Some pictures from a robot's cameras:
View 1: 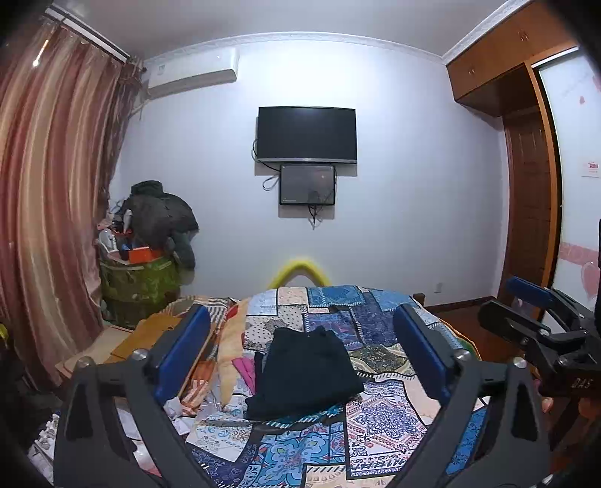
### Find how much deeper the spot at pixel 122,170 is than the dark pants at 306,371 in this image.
Roughly 3.6 feet.

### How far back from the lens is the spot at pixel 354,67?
I'd say 4.9 feet.

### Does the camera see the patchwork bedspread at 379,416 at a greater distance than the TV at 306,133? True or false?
False

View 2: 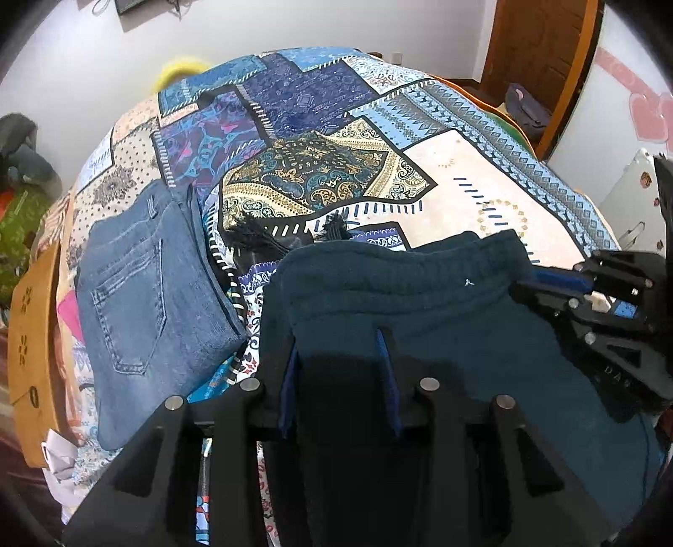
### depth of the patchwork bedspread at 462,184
Roughly 0.8 feet.

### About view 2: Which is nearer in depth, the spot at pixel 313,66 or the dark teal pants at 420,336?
the dark teal pants at 420,336

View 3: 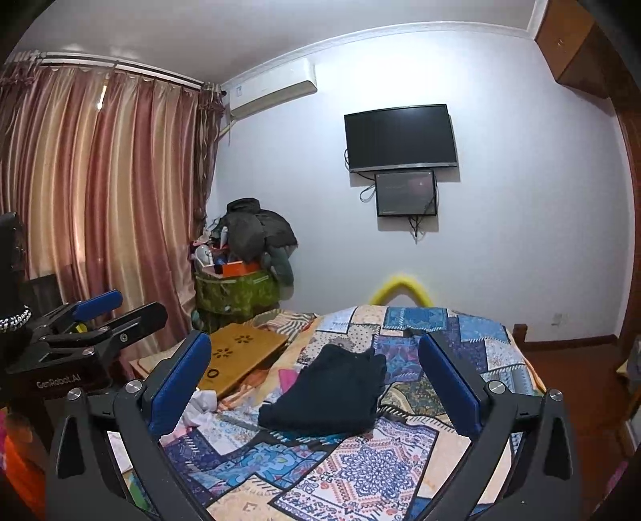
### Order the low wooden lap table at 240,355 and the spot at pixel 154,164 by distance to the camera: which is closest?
That would be the low wooden lap table at 240,355.

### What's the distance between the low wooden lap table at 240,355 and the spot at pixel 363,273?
About 3.7 feet, straight-line.

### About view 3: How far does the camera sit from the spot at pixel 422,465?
Approximately 1.0 feet.

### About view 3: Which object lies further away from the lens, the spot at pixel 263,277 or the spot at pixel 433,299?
It would be the spot at pixel 263,277.

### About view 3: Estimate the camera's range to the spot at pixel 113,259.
Somewhere near 4.1 feet.

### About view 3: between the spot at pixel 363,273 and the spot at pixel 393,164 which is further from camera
The spot at pixel 363,273 is further.

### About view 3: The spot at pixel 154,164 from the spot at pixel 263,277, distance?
Close to 4.2 feet.

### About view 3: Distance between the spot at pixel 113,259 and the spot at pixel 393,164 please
About 6.4 feet, straight-line.

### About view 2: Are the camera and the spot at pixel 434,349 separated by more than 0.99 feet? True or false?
False

